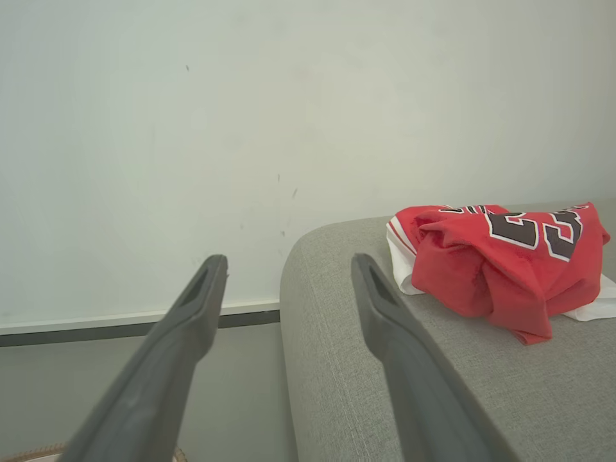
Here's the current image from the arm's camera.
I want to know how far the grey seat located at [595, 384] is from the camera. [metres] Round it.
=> Looks like 0.22 metres.
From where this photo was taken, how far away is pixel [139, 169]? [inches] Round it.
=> Approximately 24 inches.
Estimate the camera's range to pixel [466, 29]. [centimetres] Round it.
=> I'd estimate 59 centimetres.
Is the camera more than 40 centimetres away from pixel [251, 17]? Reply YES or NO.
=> YES
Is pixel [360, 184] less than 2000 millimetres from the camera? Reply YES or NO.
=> YES
